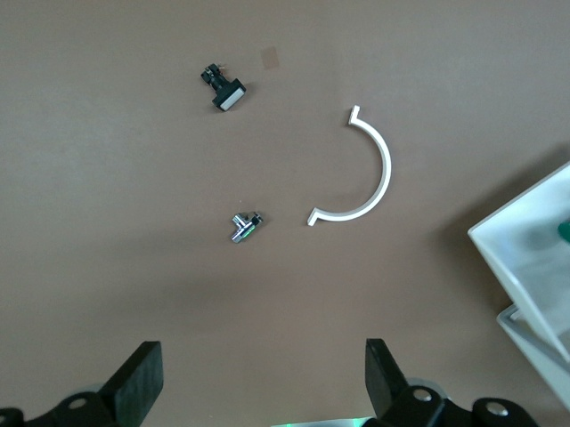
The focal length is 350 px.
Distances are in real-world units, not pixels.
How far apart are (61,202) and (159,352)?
0.522 metres

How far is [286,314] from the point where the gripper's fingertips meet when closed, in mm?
441

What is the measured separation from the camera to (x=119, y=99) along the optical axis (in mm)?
531

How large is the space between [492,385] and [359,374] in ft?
0.784

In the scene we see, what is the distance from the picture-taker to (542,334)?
1.517 ft

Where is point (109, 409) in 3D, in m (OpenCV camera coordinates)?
(-0.057, 0.061, 0.108)

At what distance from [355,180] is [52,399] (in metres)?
0.680

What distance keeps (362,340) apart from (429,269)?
16.9cm

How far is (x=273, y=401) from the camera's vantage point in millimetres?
625

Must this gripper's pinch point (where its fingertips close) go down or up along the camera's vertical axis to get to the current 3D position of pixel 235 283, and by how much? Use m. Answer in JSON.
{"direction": "down", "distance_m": 0.049}

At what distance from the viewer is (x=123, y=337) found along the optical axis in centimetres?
60.8

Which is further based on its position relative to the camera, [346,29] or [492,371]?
[492,371]

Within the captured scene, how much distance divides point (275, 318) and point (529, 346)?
398 millimetres

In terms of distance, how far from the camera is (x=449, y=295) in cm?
57.9

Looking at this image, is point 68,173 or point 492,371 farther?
point 492,371

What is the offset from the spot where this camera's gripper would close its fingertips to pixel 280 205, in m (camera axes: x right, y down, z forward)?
(-0.002, -0.082, 0.393)

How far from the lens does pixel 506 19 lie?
1.630 feet

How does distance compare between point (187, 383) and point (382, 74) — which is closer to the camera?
point (382, 74)

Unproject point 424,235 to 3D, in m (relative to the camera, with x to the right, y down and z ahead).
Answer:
(0.222, 0.029, 0.561)

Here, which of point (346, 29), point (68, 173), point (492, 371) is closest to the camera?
point (346, 29)

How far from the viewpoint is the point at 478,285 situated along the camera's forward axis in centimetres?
57.4

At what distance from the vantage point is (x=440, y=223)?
556mm

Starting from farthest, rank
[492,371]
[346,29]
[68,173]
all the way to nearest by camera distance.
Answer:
1. [492,371]
2. [68,173]
3. [346,29]

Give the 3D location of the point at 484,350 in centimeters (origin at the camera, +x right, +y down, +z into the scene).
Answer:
(34.2, 23.3, 59.7)

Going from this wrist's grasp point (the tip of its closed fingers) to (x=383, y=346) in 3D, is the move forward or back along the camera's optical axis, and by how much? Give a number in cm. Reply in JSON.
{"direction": "back", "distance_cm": 2.5}

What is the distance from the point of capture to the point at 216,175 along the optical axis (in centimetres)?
55.0

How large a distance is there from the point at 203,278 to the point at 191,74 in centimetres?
32.8
